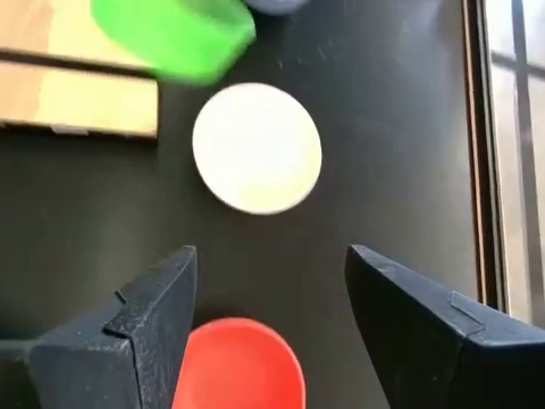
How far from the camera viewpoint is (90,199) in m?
0.419

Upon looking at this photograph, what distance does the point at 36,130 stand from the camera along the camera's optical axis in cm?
40.0

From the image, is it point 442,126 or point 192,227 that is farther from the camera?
point 442,126

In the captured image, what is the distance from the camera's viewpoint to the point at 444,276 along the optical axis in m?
0.538

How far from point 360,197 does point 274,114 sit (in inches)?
6.71

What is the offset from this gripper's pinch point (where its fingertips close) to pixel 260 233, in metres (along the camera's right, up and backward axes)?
(-0.019, -0.019, -0.362)

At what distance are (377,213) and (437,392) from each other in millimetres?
474

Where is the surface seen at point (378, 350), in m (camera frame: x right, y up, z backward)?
(0.025, -0.035, -0.089)

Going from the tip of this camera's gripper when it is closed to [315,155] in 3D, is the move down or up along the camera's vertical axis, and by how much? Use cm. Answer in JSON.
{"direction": "up", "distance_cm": 7.7}

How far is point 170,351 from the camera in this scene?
3.10 inches

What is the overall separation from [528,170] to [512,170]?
0.257 ft

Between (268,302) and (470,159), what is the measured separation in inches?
15.41

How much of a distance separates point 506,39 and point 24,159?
7.828 feet

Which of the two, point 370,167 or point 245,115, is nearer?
point 245,115

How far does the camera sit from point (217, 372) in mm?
409

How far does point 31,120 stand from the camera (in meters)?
0.373

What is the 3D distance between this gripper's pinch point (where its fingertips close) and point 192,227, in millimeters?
353

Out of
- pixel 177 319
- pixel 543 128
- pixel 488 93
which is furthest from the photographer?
pixel 543 128

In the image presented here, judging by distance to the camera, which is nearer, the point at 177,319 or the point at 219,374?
the point at 177,319

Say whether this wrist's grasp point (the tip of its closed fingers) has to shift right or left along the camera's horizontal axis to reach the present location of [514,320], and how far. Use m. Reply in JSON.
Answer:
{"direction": "right", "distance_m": 0.039}

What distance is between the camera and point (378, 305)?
0.087 metres

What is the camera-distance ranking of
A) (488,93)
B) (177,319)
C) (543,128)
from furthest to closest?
(543,128) → (488,93) → (177,319)

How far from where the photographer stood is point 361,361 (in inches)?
18.77

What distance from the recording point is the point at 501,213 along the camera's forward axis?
0.576m

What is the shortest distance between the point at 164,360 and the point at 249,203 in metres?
0.332

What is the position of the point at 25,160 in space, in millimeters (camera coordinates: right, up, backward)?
(-288, 51, -406)

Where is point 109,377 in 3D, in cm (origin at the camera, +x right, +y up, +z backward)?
(-2.3, -2.4, -5.0)
